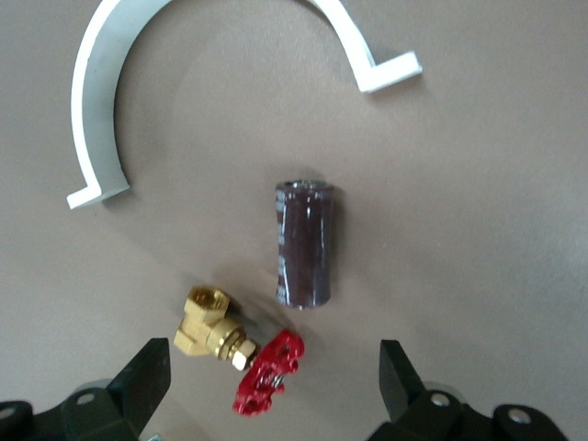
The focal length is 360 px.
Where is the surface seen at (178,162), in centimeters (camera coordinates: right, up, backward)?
(-6.9, 3.6, -20.8)

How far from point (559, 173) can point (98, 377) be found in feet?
1.053

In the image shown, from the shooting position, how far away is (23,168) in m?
0.235

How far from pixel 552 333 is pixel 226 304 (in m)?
0.177

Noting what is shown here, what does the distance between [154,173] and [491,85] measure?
0.185 m

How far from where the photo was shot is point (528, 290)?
18.0cm

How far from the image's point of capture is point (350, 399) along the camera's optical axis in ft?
0.719

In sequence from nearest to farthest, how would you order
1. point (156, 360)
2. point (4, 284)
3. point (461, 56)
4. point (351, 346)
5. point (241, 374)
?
point (156, 360), point (461, 56), point (351, 346), point (241, 374), point (4, 284)

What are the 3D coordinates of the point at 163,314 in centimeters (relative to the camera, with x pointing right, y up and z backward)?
(-8.9, -6.0, -23.7)

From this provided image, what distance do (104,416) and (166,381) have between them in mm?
57

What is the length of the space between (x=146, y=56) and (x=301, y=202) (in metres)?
0.123

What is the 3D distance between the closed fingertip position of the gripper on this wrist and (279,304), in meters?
0.053

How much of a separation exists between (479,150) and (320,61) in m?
0.089

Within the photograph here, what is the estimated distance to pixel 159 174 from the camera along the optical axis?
21.3cm

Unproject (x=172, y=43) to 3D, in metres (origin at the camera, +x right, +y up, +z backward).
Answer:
(-0.068, 0.098, -0.192)

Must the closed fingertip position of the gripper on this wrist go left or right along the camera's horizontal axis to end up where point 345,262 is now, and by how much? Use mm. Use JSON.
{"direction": "right", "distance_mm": 38}

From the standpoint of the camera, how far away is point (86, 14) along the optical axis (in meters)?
0.199

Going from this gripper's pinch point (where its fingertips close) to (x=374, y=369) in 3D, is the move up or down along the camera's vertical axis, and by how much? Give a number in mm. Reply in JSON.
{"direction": "down", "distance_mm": 24}

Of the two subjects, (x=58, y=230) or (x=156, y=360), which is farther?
(x=58, y=230)

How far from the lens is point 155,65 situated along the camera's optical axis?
197mm

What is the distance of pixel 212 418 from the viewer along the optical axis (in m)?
0.249

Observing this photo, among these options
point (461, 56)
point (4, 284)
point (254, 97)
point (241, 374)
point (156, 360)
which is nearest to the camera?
point (156, 360)

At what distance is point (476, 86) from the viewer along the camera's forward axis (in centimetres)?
16.4

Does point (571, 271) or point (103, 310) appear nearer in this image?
point (571, 271)

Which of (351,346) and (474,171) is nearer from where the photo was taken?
(474,171)

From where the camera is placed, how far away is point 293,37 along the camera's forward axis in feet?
0.581

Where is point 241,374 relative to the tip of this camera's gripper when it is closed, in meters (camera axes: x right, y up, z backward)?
(-0.026, -0.037, -0.070)
